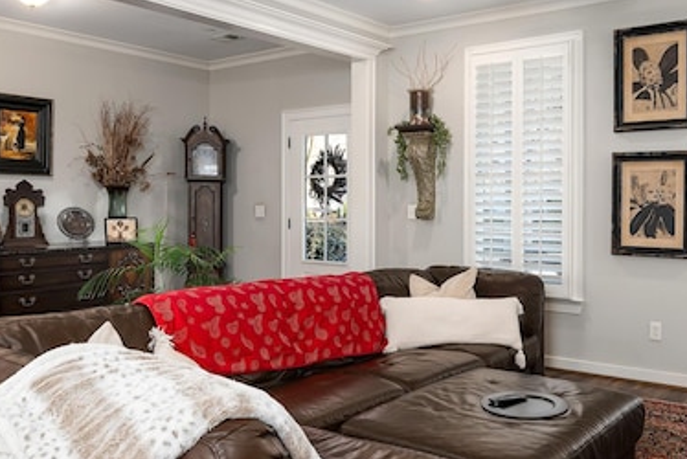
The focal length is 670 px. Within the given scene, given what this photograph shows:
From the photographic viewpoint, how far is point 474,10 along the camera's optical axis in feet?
16.2

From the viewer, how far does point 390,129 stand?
5516 mm

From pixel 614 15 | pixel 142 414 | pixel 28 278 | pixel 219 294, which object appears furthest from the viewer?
pixel 28 278

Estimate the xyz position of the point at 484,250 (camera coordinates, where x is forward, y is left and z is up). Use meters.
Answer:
(5.06, -1.07, -0.16)

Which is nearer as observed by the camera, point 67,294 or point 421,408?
point 421,408

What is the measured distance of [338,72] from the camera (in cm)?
612

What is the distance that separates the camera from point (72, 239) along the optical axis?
596cm

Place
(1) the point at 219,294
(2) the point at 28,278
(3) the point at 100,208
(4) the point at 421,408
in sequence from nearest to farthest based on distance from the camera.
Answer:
(4) the point at 421,408 < (1) the point at 219,294 < (2) the point at 28,278 < (3) the point at 100,208

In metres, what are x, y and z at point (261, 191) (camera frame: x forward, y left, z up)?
(6.76, 0.80, 0.38)

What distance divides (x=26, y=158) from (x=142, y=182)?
3.47 ft

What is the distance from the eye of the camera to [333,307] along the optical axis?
11.7 feet

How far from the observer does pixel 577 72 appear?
14.9 ft

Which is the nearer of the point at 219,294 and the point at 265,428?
the point at 265,428

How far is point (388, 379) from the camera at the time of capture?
3.13 m

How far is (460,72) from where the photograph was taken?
5135 mm

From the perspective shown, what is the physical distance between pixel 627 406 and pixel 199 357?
1772 millimetres

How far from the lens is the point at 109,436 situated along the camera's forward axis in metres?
1.27

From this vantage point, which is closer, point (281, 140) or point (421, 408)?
point (421, 408)

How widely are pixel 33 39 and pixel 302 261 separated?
296 cm

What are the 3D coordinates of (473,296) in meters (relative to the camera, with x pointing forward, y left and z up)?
(4.14, -0.80, -0.41)

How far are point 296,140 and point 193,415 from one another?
5339 millimetres

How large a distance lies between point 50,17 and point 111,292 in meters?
2.23

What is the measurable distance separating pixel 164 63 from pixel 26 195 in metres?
1.86
